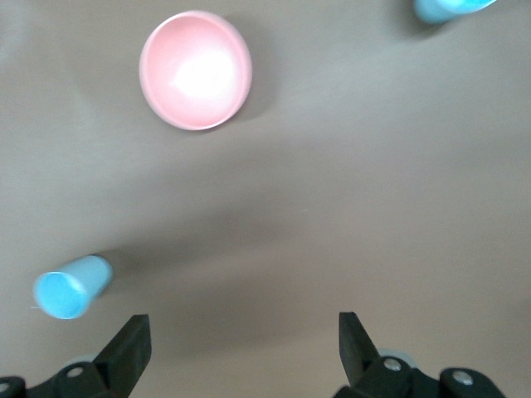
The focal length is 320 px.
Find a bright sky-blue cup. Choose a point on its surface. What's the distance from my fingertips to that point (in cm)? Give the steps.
Where the fingertips would meet: pixel (246, 317), depth ~ 16.4 cm
Bright sky-blue cup: pixel (65, 290), depth ~ 49.6 cm
Forward = object depth - fingertip depth = 49.6 - 16.4 = 33.2 cm
Right of the fingertips ~ -30.5 cm
Down from the fingertips ~ 8.1 cm
Straight-line distance = sqrt(forward**2 + right**2 + down**2) = sqrt(33.2**2 + (-30.5)**2 + 8.1**2) = 45.8 cm
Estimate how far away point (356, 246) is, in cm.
48.6
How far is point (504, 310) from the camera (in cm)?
48.7
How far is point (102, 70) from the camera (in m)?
0.46
